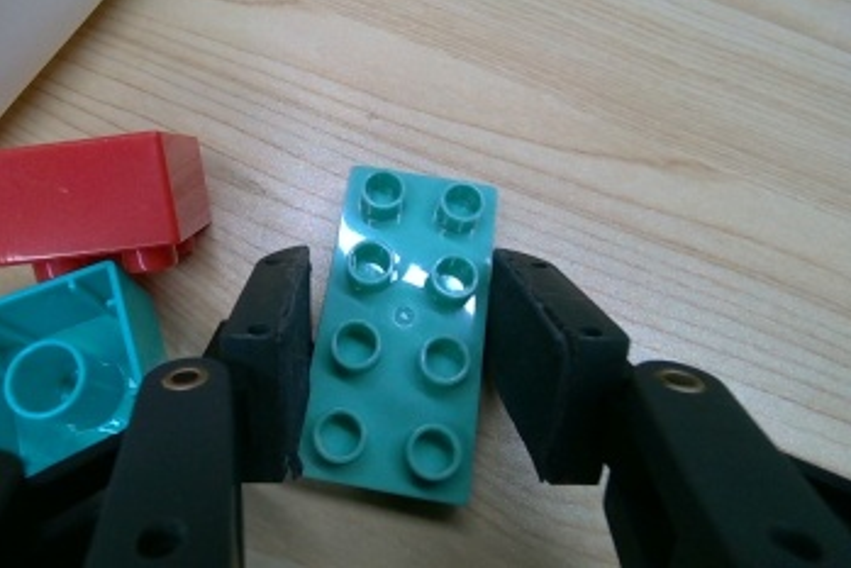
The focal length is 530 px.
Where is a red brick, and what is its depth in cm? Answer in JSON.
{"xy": [84, 203], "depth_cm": 8.7}
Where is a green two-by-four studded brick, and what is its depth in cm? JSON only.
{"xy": [403, 337], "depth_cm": 9.3}
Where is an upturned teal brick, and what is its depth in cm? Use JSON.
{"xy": [42, 374], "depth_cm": 9.0}
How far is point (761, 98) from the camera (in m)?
0.132
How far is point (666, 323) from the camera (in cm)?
11.2
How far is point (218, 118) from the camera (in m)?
0.129
